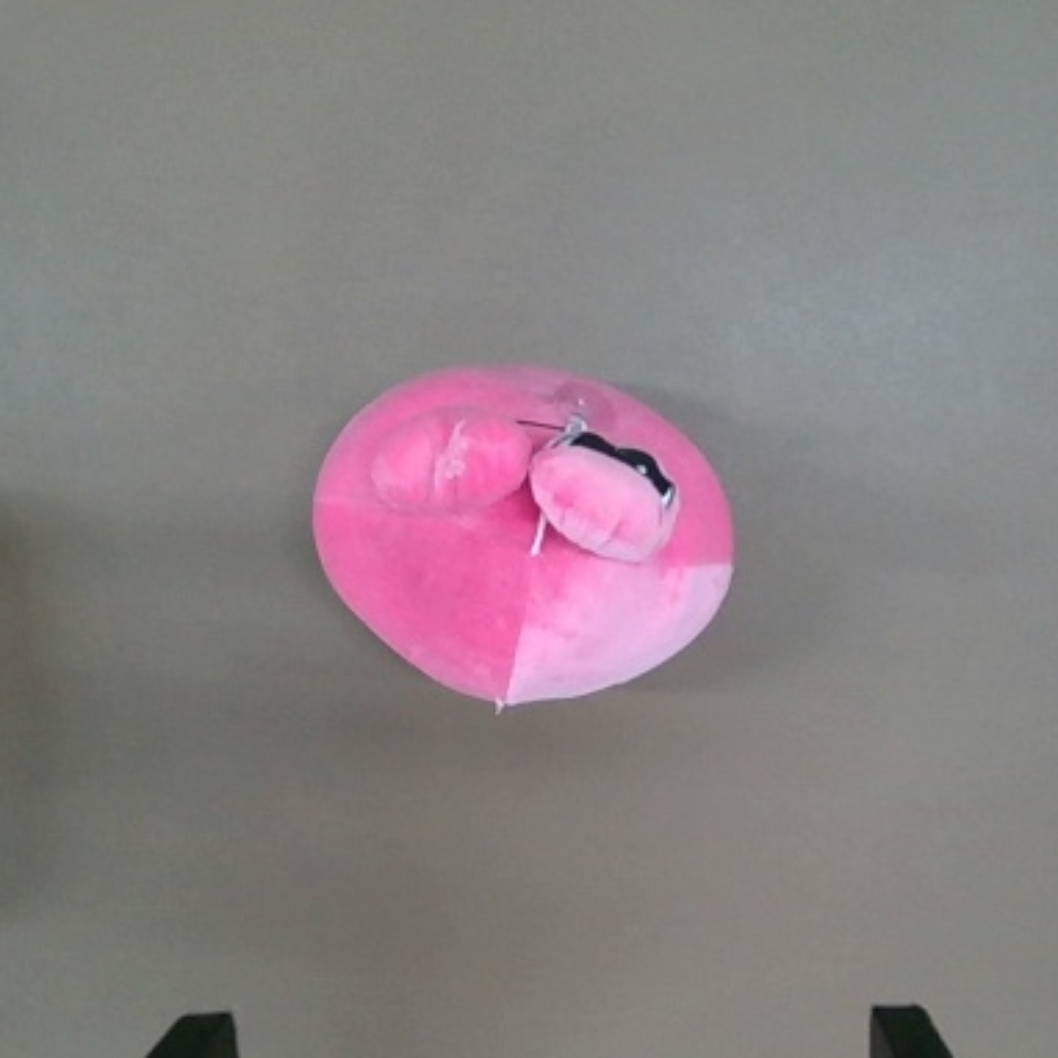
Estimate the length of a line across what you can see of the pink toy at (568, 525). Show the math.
Real size: about 17.7 cm
Endpoints: (322, 557), (726, 506)
Apparent size = sqrt((726 - 322)^2 + (557 - 506)^2) = 407 px
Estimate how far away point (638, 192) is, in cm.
52.5
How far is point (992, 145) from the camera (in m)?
0.51
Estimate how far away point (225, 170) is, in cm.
53.1
